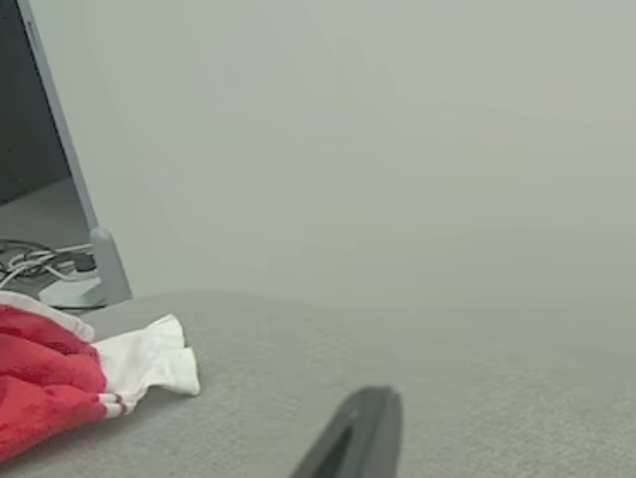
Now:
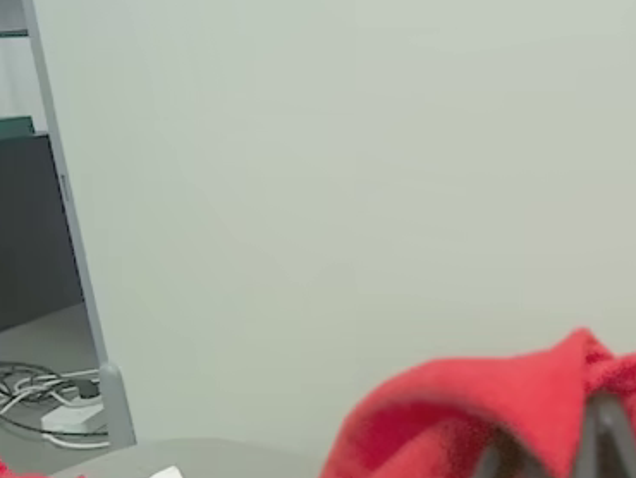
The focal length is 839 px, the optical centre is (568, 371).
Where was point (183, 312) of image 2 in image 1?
[172, 167]
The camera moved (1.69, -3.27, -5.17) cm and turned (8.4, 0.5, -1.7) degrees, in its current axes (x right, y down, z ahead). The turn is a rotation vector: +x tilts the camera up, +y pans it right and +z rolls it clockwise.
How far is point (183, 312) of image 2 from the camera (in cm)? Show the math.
Match in image 1: (172, 167)
Lens distortion: small
Corrected for the turn = (172, 167) rotated by (-8.4, -0.5, 1.7) degrees = (177, 282)
Disparity in y = 282 - 312 = -30 px
Pixels from centre = 282 - 371 = -89 px
Depth = (focal length * move down - pixels from centre * move ahead) / disparity = (839 * (-3.27) - (-89) * (-5.17)) / (-30) = (-2743.53 - 460.13) / (-30) = -3203.66 / (-30) = 106.8 cm
